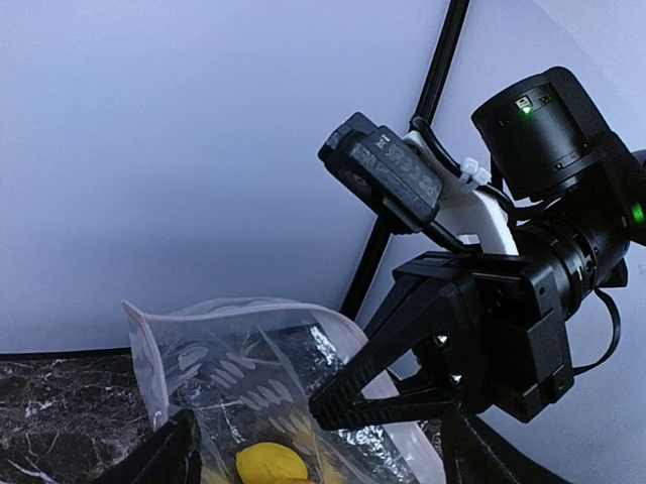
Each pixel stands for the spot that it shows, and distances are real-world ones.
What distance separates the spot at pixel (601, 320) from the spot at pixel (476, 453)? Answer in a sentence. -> The distance is about 21.5 inches.
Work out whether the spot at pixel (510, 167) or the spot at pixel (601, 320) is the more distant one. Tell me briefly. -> The spot at pixel (601, 320), by depth.
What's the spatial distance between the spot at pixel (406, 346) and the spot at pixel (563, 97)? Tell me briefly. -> roughly 6.2 inches
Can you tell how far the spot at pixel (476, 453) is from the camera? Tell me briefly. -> About 2.6 inches.
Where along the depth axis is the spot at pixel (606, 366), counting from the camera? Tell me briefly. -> Estimated at 15.6 inches.
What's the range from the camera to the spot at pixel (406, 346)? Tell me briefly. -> Depth: 5.3 inches.
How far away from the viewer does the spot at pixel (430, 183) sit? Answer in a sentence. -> It's about 5.2 inches away.
